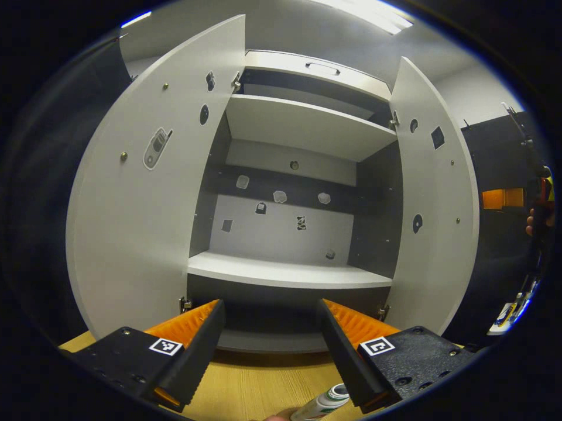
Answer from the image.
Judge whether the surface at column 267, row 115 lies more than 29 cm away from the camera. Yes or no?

Yes

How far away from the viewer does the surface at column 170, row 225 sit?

22.3 cm or so.

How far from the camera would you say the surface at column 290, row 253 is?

Its depth is about 62.0 cm.

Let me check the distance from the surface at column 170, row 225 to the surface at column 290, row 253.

Close to 46.1 cm.

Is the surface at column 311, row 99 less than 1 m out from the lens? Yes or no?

Yes

